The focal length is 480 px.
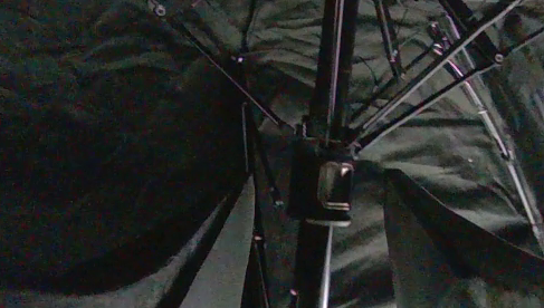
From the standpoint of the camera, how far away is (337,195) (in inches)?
4.41

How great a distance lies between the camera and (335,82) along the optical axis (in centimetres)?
10.9

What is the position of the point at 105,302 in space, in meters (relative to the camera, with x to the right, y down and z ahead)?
(-0.017, 0.016, 0.054)

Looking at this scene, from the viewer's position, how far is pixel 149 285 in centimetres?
6.9

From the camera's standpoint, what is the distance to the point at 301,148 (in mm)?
114

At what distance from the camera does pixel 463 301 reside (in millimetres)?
67

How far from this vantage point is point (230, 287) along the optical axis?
0.118 metres

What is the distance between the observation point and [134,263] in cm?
8.3

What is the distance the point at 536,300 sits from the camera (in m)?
0.043

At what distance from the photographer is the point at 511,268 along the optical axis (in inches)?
2.81
